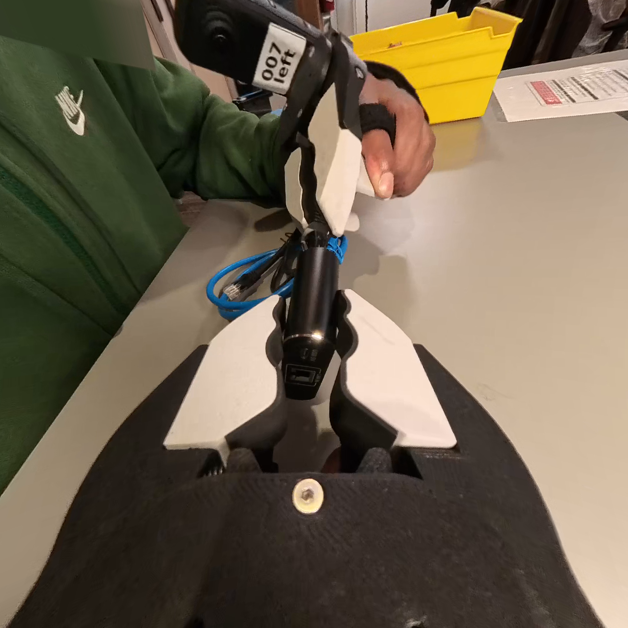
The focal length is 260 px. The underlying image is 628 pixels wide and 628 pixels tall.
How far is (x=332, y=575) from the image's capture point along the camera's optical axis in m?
0.041

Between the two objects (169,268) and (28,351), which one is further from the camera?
(169,268)

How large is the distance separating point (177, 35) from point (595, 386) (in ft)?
1.087

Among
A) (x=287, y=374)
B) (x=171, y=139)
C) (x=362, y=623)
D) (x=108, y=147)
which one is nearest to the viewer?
(x=362, y=623)

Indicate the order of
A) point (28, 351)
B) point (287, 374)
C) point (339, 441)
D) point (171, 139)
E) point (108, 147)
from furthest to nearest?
point (171, 139) > point (108, 147) > point (28, 351) > point (339, 441) > point (287, 374)

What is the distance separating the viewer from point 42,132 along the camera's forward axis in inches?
7.72

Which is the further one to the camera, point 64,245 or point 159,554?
point 64,245

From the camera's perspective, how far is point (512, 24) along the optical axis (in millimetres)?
336

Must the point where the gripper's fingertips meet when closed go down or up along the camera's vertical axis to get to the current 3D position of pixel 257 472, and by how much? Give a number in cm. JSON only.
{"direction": "down", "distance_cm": 4.3}

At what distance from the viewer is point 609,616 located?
0.107 meters

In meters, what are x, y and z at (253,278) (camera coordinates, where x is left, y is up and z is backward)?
(0.059, 0.034, -0.256)

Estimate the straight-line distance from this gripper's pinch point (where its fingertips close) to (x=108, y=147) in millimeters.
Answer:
273

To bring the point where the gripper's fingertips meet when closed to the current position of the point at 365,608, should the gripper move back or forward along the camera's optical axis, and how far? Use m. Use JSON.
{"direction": "back", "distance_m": 0.107}

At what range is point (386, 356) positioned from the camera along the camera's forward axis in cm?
8.8

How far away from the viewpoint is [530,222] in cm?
25.6

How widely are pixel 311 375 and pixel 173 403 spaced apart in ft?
0.198

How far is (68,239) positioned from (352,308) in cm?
24.4

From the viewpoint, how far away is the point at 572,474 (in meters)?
0.136

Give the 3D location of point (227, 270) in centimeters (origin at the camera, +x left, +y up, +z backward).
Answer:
(8.6, 4.4, -26.2)

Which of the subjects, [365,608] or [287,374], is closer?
[365,608]

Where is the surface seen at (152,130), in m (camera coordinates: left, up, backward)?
(0.199, 0.227, -0.326)

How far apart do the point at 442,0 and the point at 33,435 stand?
13.297 feet

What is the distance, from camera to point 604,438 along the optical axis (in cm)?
14.4

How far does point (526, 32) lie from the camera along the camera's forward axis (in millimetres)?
1480

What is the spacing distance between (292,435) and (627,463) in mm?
179

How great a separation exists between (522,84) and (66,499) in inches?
31.71

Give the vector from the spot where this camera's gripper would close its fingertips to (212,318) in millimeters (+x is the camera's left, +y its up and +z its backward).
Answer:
(95, -13, -103)
